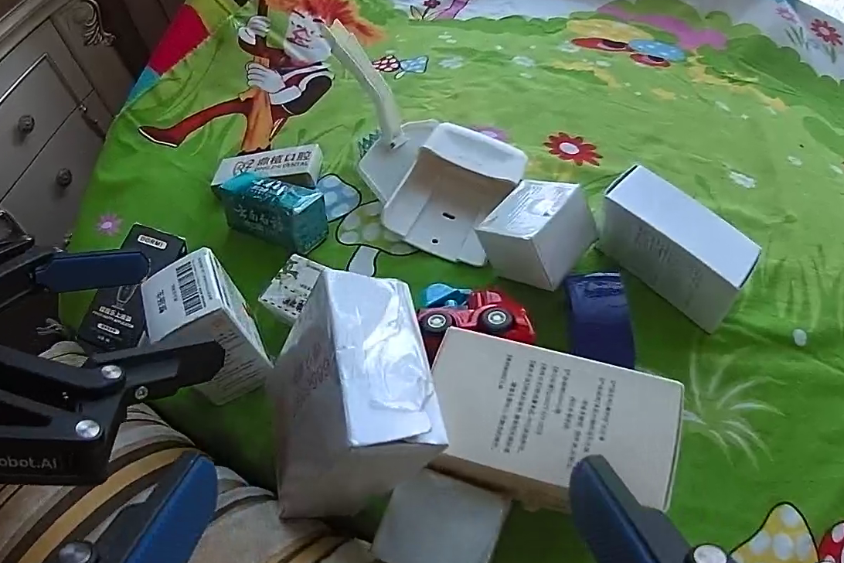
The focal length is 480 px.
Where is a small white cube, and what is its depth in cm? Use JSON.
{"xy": [535, 237], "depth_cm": 20.2}
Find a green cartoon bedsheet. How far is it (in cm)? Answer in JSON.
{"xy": [724, 87], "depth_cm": 30.8}
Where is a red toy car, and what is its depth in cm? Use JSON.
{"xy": [488, 311], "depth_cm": 20.2}
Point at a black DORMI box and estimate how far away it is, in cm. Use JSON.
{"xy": [114, 325], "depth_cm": 23.2}
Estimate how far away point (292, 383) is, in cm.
17.6
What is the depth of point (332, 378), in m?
0.140
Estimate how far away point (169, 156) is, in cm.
32.6
